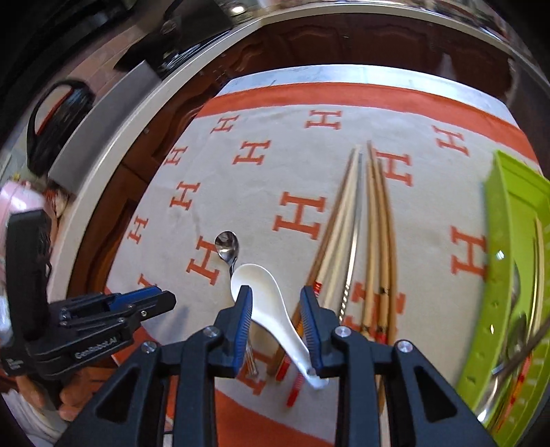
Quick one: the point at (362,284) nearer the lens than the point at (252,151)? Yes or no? yes
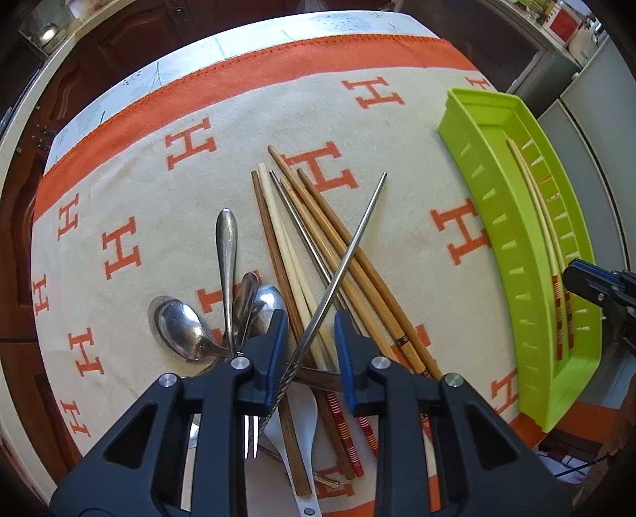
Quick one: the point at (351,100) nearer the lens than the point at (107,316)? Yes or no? no
